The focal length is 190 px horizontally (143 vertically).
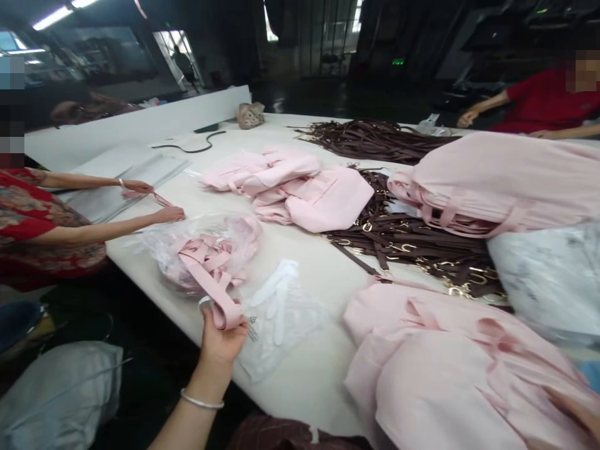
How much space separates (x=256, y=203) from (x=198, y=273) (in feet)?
1.35

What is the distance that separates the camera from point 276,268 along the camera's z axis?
581 mm

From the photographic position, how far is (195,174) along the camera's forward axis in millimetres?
930

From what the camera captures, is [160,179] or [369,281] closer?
[369,281]

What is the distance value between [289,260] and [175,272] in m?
0.32

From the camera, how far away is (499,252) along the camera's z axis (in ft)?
1.86

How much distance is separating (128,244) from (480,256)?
1148mm

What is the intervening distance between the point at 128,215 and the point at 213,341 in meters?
0.83

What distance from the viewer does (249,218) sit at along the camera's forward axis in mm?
634

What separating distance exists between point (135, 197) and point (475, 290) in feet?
4.27

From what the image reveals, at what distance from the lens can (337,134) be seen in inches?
45.31

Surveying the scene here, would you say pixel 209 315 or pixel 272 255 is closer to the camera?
pixel 209 315

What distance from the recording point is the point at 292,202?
67.5cm

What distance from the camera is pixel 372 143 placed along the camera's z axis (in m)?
1.04

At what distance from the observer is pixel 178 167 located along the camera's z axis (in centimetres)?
99.9

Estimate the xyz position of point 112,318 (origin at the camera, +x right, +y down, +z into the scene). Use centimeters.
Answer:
(-123.8, 82.1, 114.7)

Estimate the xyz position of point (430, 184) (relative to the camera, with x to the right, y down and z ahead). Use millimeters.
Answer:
(346, -147, 566)

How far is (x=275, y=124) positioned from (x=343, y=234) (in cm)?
145.3

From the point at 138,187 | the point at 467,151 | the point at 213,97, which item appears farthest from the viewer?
the point at 213,97

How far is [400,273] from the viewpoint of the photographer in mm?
595

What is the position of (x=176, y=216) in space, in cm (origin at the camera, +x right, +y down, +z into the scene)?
(-48.1, -4.3, 68.5)

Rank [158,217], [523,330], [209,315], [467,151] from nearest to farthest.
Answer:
[209,315], [523,330], [467,151], [158,217]

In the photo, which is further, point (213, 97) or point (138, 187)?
point (213, 97)
